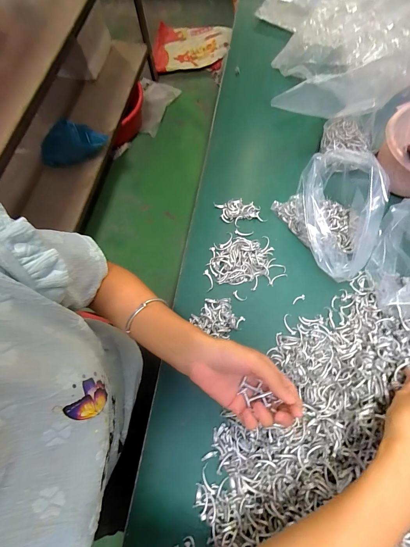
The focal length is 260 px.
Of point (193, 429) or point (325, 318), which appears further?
point (325, 318)

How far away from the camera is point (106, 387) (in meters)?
0.29

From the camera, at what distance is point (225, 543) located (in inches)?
11.99

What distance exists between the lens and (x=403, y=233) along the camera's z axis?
0.39m

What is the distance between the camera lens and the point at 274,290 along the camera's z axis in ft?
1.36

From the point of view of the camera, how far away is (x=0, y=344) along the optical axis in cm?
20.6

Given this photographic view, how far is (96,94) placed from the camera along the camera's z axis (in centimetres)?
125.9

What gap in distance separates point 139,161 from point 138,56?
0.45 m

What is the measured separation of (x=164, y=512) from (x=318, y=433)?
21.3 cm

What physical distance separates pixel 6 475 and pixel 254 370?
213 mm

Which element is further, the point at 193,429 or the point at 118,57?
the point at 118,57

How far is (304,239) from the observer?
0.44m

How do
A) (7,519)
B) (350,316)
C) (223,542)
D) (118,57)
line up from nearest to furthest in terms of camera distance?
1. (7,519)
2. (223,542)
3. (350,316)
4. (118,57)

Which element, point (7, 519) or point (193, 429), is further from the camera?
point (193, 429)

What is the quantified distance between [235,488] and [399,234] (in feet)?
1.35

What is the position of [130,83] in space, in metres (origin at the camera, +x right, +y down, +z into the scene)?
(-0.355, -0.906, 1.262)

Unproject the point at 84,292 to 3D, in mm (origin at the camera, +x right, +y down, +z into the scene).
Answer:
(-153, 24, 337)

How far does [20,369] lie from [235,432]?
0.27 metres

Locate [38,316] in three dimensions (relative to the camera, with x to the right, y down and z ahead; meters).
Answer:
(-0.155, 0.040, 0.246)

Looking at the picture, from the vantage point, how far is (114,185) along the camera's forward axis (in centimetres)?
131.5

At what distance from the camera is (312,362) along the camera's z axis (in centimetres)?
37.0

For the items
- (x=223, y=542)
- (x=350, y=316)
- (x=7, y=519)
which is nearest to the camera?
(x=7, y=519)

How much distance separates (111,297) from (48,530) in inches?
8.80
